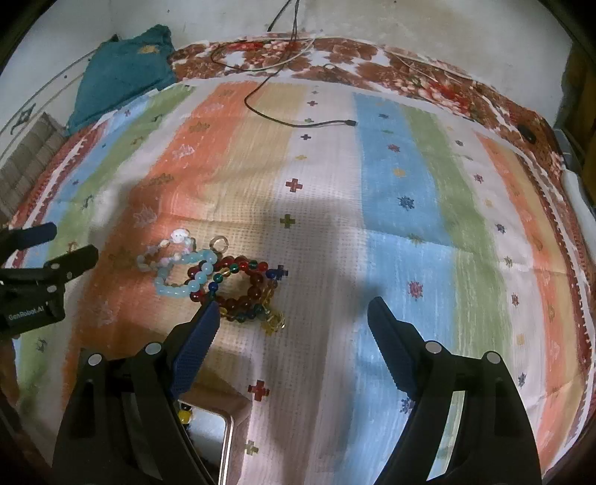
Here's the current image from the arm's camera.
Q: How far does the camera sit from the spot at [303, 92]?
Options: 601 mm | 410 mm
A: 410 mm
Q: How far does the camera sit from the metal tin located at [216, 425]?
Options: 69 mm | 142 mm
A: 142 mm
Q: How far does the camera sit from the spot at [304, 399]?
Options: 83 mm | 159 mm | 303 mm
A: 159 mm
